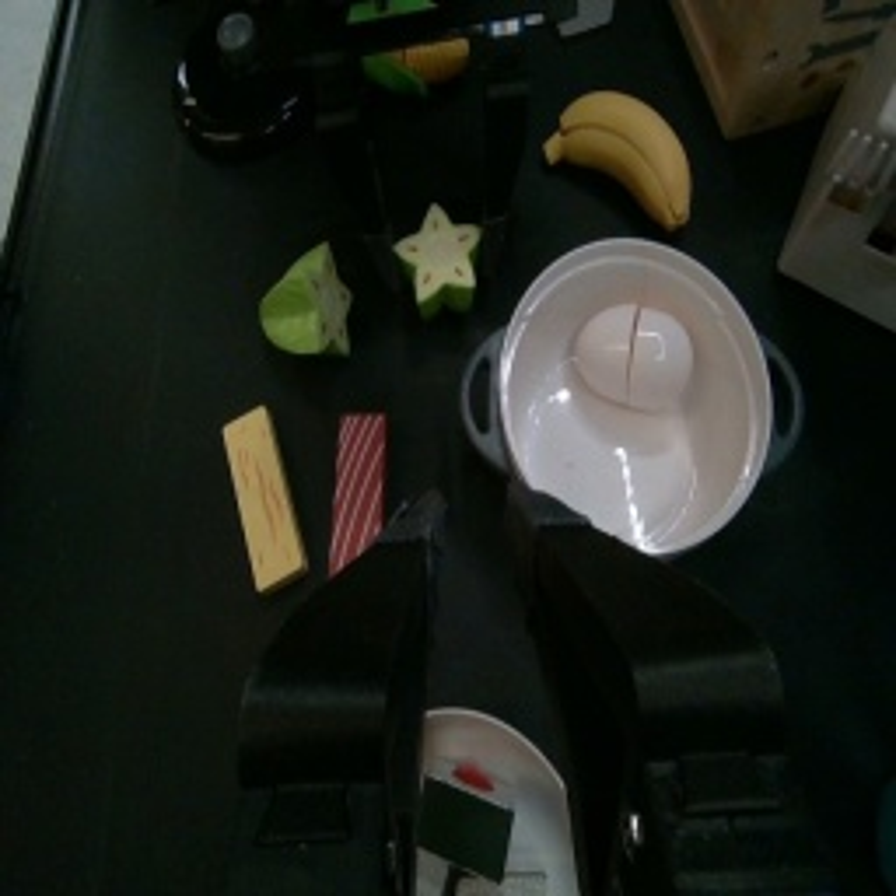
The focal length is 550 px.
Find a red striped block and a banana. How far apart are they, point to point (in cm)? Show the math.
Red striped block: pixel (362, 435), depth ≈ 28.1 cm
Banana: pixel (624, 138), depth ≈ 30.6 cm
Difference in the image plane ≈ 19.0 cm
Depth difference = 30.6 - 28.1 = 2.5 cm
Total distance = √(difference in the image plane² + depth difference²) = √(19.0² + 2.5²) = 19.2 cm
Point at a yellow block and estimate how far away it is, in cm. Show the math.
Location: (271, 533)
Edges: (239, 505), (287, 493)
Size in pixels = √((287 - 239)² + (505 - 493)²) = 49 px
Physical size ≈ 2.5 cm
Distance from the camera = focal length × physical size / size in pixels = 550 × 2.5 / 49 = 28.1 cm
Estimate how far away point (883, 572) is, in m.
0.248
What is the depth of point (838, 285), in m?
0.283
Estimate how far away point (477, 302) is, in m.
0.312
